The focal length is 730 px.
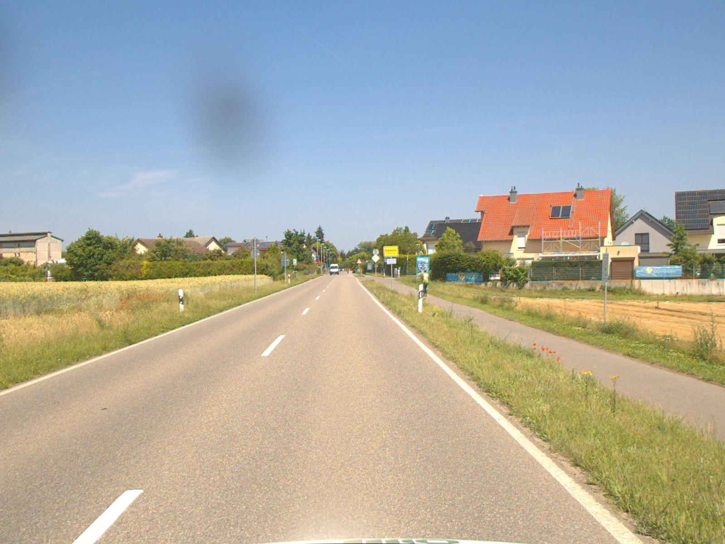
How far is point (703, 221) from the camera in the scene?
3060 inches

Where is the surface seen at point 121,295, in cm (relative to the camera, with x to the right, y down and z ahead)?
(-992, 93, 3007)

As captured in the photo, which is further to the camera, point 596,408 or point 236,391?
point 236,391

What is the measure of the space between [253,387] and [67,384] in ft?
9.75

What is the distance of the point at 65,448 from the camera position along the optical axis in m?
6.38

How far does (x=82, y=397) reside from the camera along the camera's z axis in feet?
29.8

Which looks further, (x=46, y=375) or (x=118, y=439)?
(x=46, y=375)

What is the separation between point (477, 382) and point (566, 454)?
3.62m

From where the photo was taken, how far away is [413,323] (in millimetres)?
19614

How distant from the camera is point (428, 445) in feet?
21.1

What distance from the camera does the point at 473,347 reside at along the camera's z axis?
13.2 meters

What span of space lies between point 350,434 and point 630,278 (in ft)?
222

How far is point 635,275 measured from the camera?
228ft

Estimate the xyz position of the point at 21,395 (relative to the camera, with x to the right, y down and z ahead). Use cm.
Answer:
(-444, 153, 953)

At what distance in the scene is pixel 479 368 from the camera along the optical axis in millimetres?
10381

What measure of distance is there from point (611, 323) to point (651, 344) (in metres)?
3.23

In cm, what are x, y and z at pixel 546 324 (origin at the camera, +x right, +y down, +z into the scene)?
(612, 166, 2440)

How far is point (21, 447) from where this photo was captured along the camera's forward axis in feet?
21.1

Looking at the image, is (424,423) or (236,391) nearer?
(424,423)

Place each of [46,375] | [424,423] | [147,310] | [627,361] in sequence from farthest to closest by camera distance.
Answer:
[147,310] → [627,361] → [46,375] → [424,423]

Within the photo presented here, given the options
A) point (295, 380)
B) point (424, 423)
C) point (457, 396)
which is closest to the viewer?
point (424, 423)

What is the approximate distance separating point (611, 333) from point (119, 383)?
14.9 m

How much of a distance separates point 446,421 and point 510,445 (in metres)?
1.09
